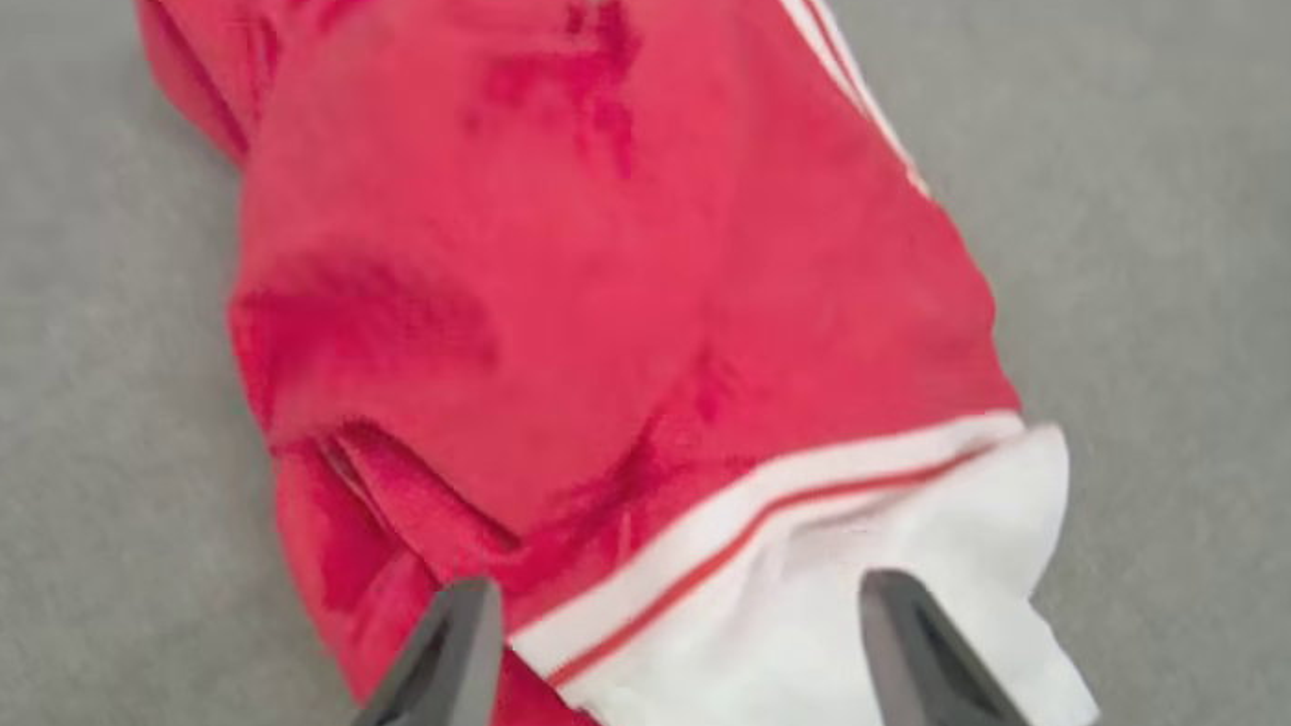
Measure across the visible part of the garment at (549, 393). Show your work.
True size ≈ 18.6 cm
Endpoints: (278, 526), (936, 205)
Size in pixels = √((936 − 278)² + (526 − 205)²) = 732 px
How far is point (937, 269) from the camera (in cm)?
24.3
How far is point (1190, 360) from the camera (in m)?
0.300
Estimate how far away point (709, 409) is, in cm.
21.8
